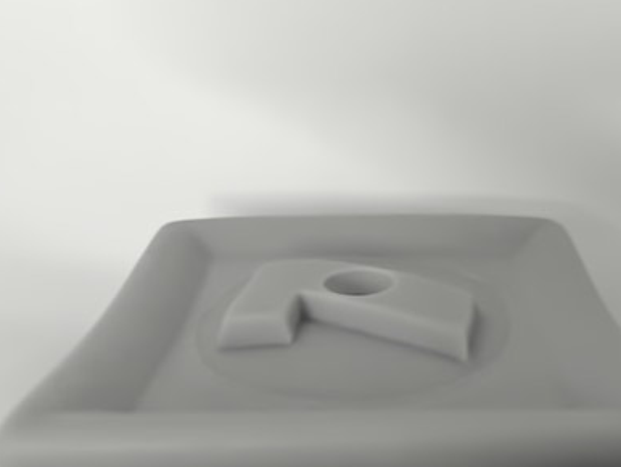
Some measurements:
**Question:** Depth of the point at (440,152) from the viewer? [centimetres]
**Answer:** 11.8

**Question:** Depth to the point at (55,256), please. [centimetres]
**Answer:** 12.8

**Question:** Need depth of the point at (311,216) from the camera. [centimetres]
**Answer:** 12.1

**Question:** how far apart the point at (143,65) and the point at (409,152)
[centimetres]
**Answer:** 4.0

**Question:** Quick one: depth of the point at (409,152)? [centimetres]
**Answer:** 11.9

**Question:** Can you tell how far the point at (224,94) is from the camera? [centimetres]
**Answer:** 11.8

